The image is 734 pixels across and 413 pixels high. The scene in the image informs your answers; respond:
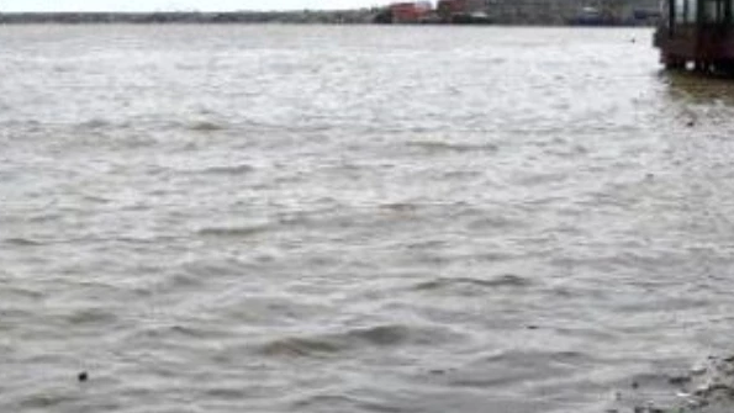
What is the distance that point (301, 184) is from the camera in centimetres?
2639

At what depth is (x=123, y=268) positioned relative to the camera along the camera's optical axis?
56.5ft

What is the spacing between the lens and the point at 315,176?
27.6m

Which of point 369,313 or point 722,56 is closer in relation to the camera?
point 369,313

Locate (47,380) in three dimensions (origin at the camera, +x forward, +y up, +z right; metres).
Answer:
(11.69, -1.59, -2.91)

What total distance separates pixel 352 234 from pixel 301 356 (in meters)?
7.49

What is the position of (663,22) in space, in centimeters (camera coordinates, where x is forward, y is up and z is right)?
(6852, 1002, 1613)

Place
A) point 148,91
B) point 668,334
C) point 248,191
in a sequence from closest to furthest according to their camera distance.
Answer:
1. point 668,334
2. point 248,191
3. point 148,91

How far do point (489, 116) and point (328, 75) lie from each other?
3545cm

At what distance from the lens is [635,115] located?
147ft

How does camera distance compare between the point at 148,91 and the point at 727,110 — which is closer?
the point at 727,110

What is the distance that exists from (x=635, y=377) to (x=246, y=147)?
24.1m

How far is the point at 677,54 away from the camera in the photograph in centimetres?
6627

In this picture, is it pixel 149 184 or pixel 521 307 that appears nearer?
pixel 521 307

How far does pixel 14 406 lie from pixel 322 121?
3253 cm

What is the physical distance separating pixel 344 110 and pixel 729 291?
34443 mm

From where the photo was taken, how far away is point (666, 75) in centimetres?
6905

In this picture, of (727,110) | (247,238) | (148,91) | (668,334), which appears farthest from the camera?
(148,91)

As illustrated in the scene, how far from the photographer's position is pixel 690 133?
36879mm

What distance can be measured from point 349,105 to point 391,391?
40.8m

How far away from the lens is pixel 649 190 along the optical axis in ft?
81.1

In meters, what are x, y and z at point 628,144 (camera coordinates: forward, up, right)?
(34.16, 1.69, 7.12)

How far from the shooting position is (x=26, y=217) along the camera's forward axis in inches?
858
